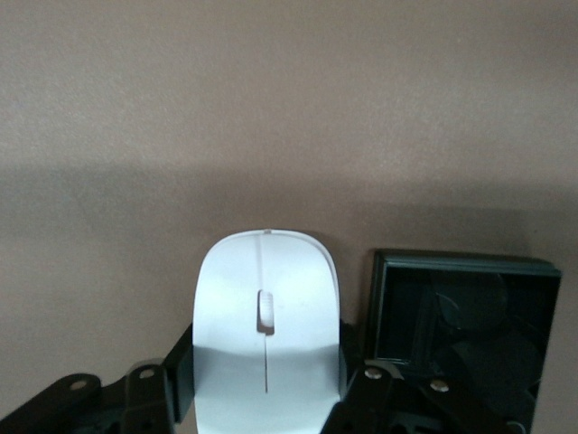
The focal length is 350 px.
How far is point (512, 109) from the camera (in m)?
0.139
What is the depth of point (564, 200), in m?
0.144
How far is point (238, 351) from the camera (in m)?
0.131
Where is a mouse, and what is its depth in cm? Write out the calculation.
Location: (265, 309)
Edges: (192, 331), (338, 331)
Span in the image = 338 - 192 = 146 px
Real span ≈ 5.5 cm
Depth = focal length · real span / span in the image = 350 · 5.5 / 146 = 13.2 cm
